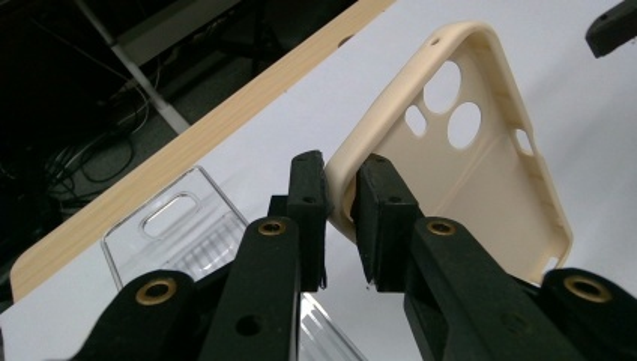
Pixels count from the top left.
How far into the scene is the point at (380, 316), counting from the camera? 0.245 metres
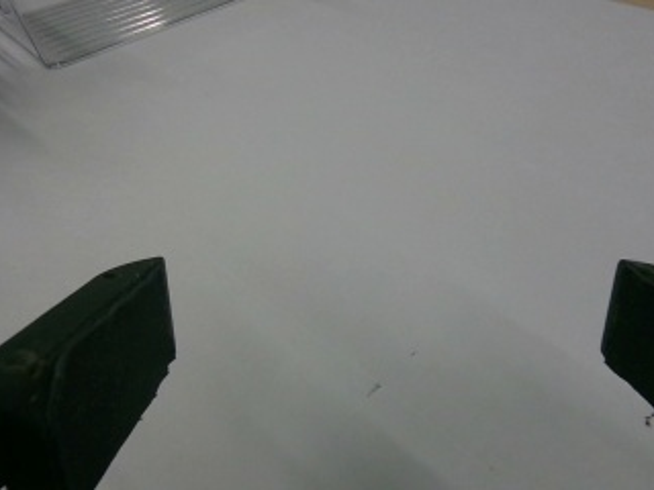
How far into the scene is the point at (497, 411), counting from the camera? 0.141 metres
